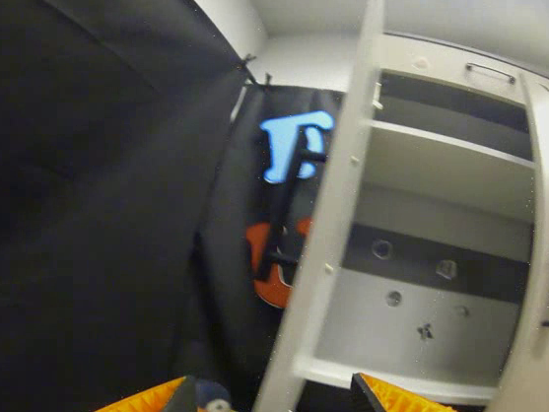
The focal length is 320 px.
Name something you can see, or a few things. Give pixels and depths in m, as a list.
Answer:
- pale grey cabinet [437,277]: 0.607 m

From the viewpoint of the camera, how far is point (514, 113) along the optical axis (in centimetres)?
48.6

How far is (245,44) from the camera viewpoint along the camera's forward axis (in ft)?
6.129

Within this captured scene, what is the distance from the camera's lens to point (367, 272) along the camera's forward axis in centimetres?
64.4

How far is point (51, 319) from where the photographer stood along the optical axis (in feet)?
1.665

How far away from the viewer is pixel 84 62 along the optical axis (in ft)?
1.716

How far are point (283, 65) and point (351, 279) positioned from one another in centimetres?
181.6

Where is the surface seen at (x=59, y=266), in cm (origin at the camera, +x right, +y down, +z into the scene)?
(-45.4, 13.0, 54.1)

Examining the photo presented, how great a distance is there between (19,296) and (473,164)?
90.8cm

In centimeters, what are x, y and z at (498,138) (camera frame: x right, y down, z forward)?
(50.1, -19.1, 56.8)

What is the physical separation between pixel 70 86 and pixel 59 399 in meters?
0.808

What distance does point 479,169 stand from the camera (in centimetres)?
48.9

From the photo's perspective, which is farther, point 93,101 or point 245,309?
point 245,309

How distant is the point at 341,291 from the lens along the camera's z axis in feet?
2.108

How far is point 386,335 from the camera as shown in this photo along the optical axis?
590mm

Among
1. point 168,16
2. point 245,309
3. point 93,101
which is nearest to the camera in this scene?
point 93,101

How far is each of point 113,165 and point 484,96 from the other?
0.823 metres

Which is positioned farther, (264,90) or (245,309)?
(264,90)
